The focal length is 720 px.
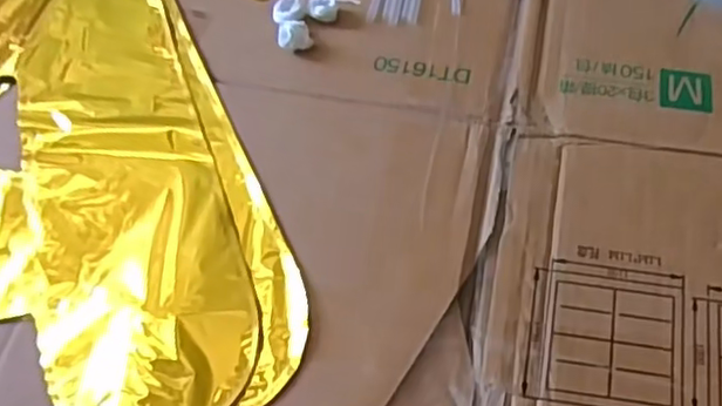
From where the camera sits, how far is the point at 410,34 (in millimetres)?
499

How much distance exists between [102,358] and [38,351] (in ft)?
0.115

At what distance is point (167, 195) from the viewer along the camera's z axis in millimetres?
444

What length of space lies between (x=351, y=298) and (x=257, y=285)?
5.1 cm

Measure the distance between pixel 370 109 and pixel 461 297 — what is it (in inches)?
5.55

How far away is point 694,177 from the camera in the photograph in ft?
1.329

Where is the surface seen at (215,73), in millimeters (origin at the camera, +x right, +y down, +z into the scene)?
(-91, -84, 493)

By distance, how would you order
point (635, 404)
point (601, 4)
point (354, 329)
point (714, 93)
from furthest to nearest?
point (601, 4)
point (714, 93)
point (354, 329)
point (635, 404)

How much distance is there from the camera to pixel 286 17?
507 mm

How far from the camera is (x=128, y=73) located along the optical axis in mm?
495

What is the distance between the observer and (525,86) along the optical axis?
1.513 ft

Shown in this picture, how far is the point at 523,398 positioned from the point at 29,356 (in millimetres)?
255

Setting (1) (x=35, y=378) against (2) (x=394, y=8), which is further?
(2) (x=394, y=8)

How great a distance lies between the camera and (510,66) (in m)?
0.473

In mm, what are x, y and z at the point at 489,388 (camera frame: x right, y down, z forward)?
(67, 96, 361)

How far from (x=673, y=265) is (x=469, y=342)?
123mm

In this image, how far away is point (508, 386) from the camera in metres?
0.360

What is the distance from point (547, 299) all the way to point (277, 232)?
0.519 feet

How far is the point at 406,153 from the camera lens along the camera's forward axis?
44.2cm

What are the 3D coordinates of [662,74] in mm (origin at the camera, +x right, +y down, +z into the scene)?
(200, -85, 453)

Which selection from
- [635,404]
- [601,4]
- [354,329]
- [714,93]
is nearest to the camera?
[635,404]

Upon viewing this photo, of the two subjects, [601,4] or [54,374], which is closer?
[54,374]

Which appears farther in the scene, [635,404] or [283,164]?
[283,164]
